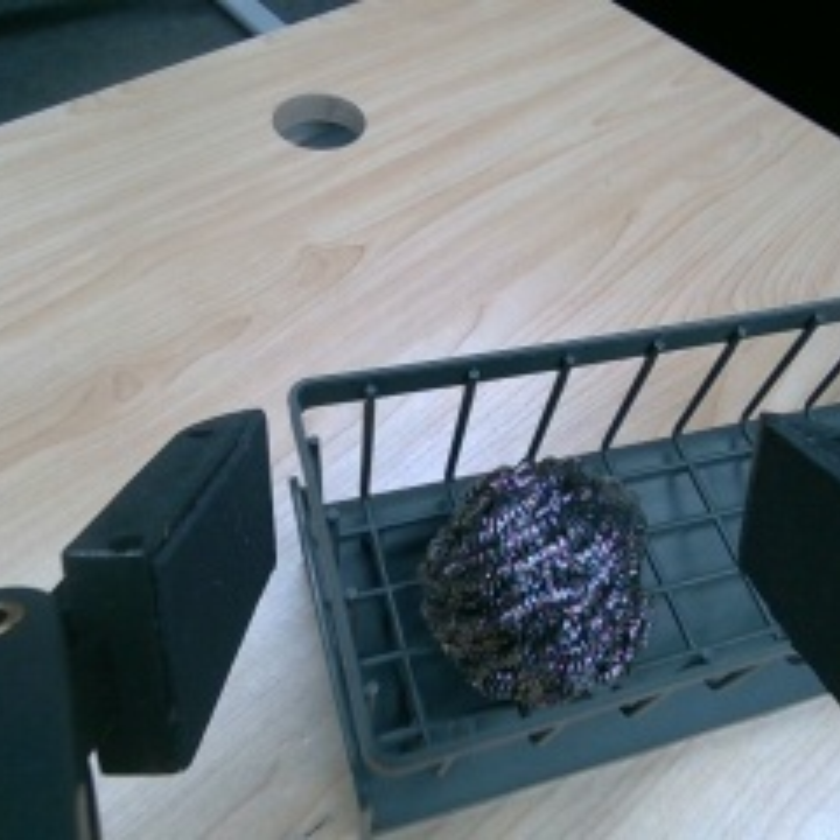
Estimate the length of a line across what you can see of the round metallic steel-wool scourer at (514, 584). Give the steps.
Physical size ≈ 5.4 cm
Edges: (421, 584), (642, 584)
Size in pixels = 642 − 421 = 221 px
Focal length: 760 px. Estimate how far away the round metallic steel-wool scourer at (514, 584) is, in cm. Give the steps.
Distance = focal length × physical size ÷ size in pixels = 760 × 5.4 ÷ 221 = 18.6 cm
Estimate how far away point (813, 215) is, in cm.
40.5
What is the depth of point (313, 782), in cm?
22.8
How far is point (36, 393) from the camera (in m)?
0.29
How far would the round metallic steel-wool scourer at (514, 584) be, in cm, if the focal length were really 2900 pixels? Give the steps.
Distance = focal length × physical size ÷ size in pixels = 2900 × 5.4 ÷ 221 = 70.9 cm
